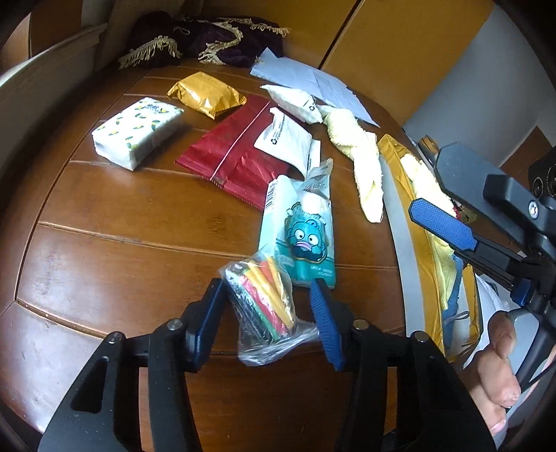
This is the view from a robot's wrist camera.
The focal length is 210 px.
Determine the distance from the red foil bag at <233, 156> to the spot at pixel <346, 379>. -> 0.193 m
Find a wooden table and give the pixel. -> <115, 223>
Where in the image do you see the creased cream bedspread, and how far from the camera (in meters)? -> creased cream bedspread not visible
Identify whichever of the spot at pixel <345, 138> and the spot at pixel <124, 111> lies farther from the camera. -> the spot at pixel <345, 138>
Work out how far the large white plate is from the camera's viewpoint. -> not in the image
Find a teal cartoon tissue pack and give the pixel. -> <306, 233>
For this image, determine the depth of the spot at pixel <275, 195>. -> 0.141 m
